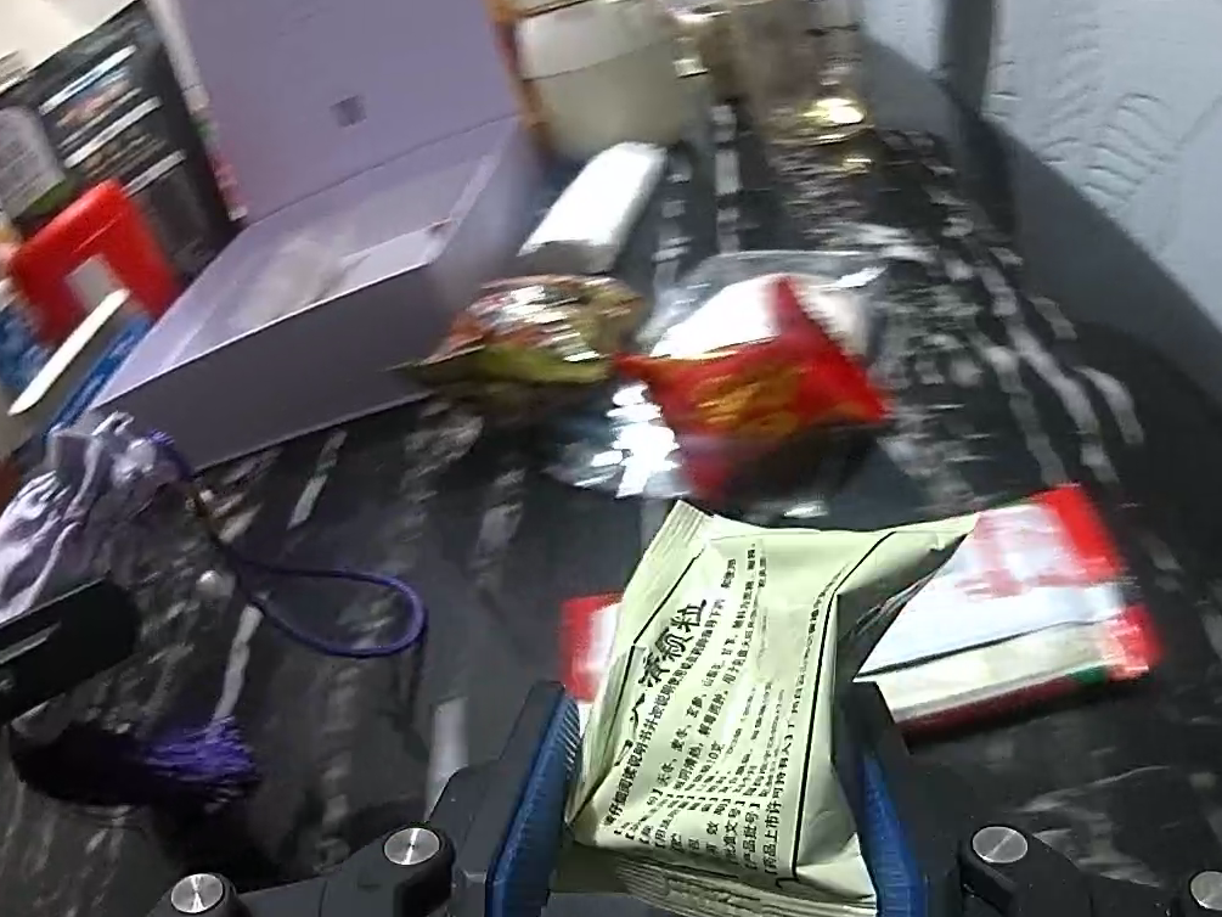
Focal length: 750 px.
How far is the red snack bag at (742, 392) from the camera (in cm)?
22.2
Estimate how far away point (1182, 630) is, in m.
0.155
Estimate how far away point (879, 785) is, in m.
0.086
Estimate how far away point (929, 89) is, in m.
0.464
